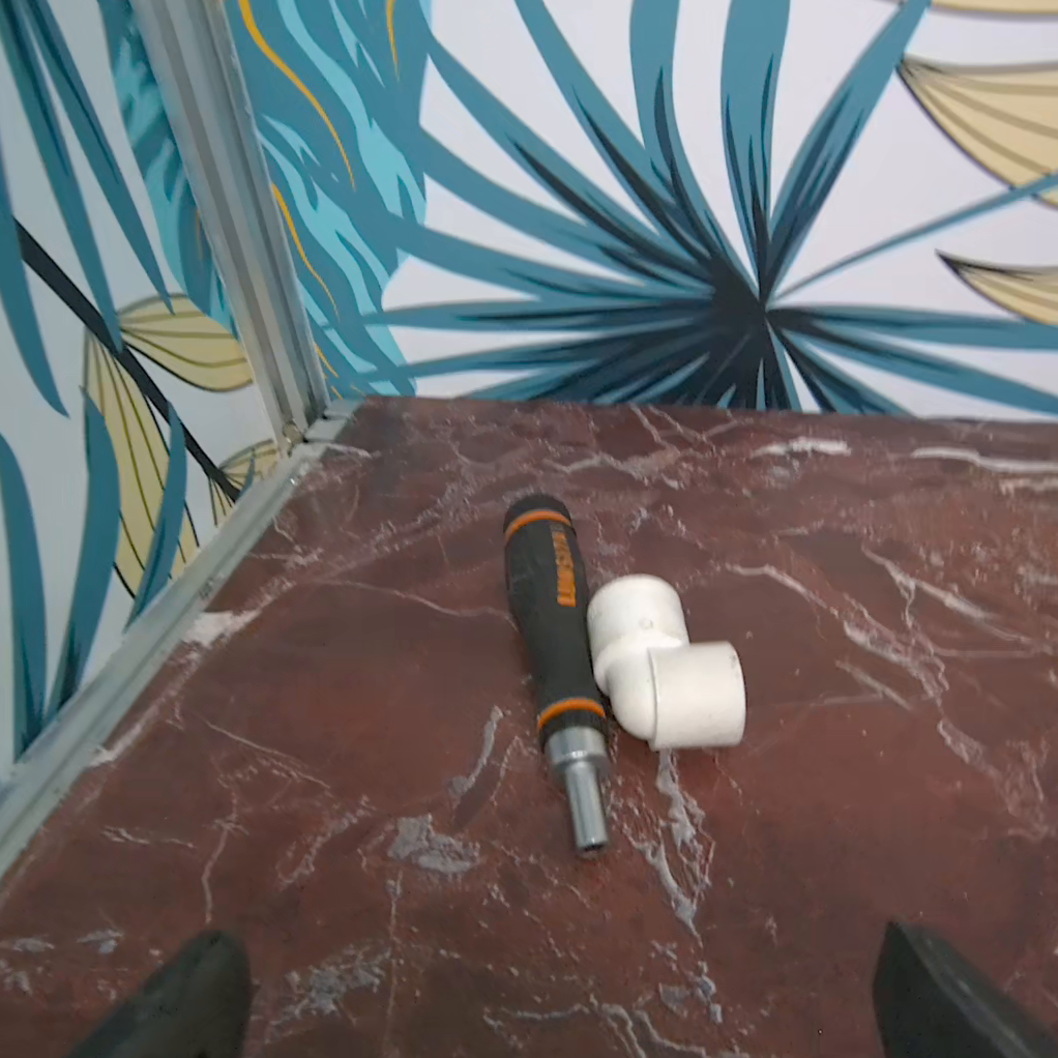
[request] Can the hand, opened 7 cm, get around the white pipe elbow? (yes/no)
[reply] yes
